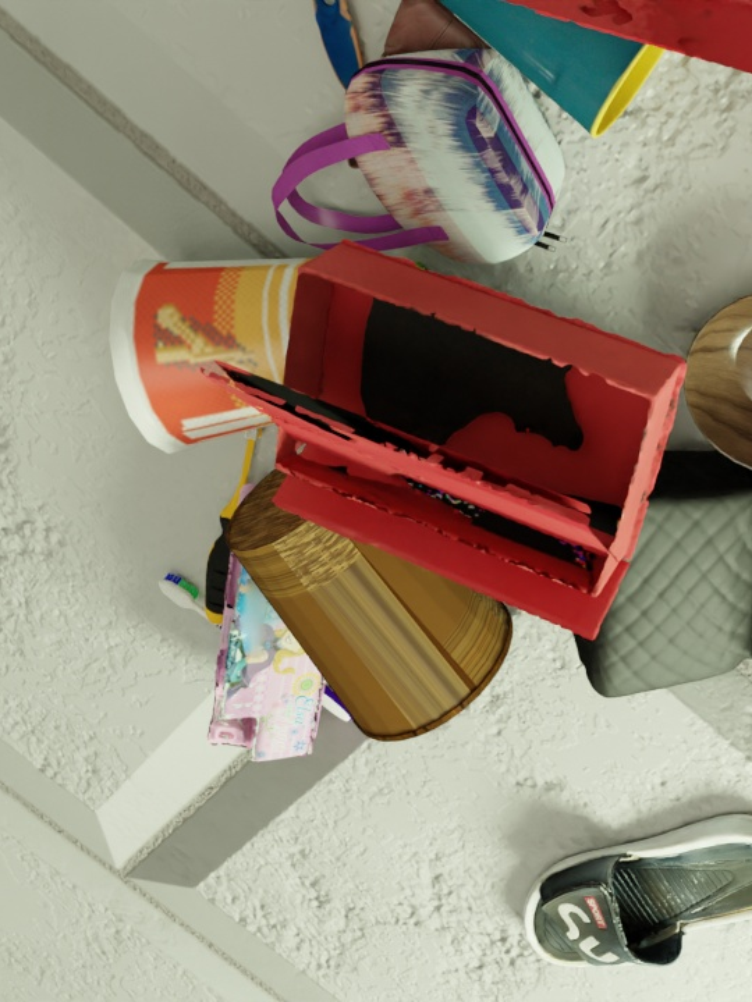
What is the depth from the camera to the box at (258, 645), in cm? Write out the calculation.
Edge pixels: (236, 557), (215, 745)
Physical size across the line of sight ≈ 14.0 cm
Size in pixels = √((236 − 215)² + (745 − 557)²) = 189 px
Focal length ≈ 1280 px
Distance from the camera = focal length × physical size / size in pixels = 1280 × 14.0 / 189 = 94.8 cm
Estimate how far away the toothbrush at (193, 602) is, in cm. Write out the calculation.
Edge pixels: (159, 581), (349, 715)
Physical size across the line of sight ≈ 18.4 cm
Size in pixels = √((349 − 159)² + (715 − 581)²) = 232 px
Distance from the camera = focal length × physical size / size in pixels = 1280 × 18.4 / 232 = 101.5 cm
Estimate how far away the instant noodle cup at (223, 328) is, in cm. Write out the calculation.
Edge pixels: (176, 262), (176, 452)
Physical size across the line of sight ≈ 12.0 cm
Size in pixels = 452 − 262 = 190 px
Distance from the camera = focal length × physical size / size in pixels = 1280 × 12.0 / 190 = 80.8 cm
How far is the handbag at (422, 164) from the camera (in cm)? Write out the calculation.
Edge pixels: (280, 171), (564, 171)
Physical size across the line of sight ≈ 16.4 cm
Size in pixels = 564 − 280 = 284 px
Distance from the camera = focal length × physical size / size in pixels = 1280 × 16.4 / 284 = 73.9 cm
